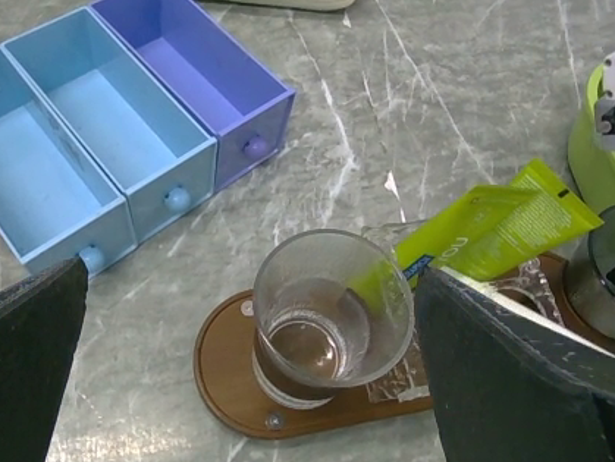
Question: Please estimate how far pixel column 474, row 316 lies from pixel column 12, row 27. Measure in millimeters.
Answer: 542

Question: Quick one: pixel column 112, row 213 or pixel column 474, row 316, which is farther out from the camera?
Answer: pixel column 112, row 213

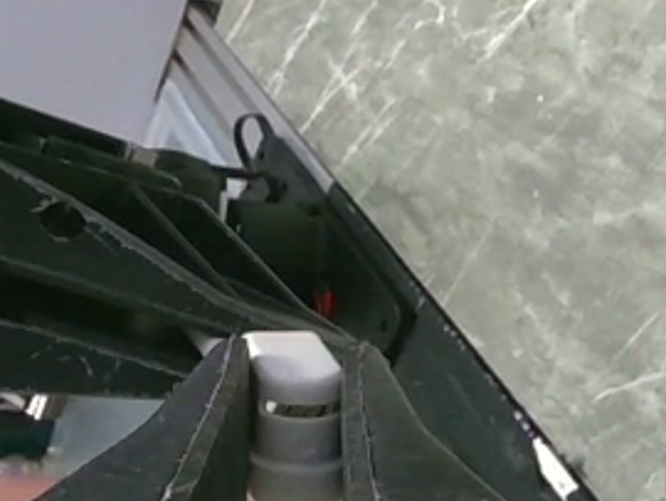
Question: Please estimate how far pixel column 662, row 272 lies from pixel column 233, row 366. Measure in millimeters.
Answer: 293

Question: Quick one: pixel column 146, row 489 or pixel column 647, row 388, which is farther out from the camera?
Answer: pixel column 647, row 388

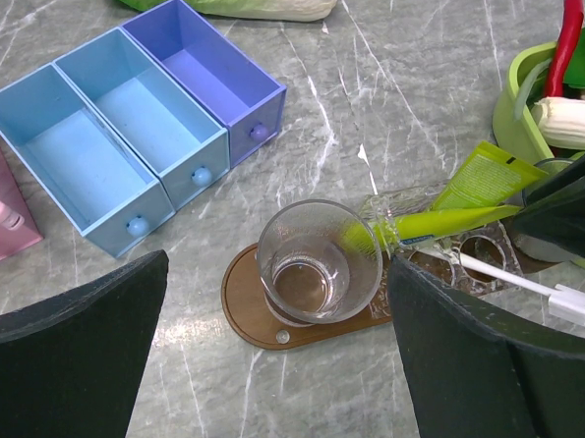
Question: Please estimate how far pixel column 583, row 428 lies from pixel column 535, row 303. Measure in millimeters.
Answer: 411

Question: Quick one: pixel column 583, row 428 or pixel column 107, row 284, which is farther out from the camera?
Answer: pixel column 107, row 284

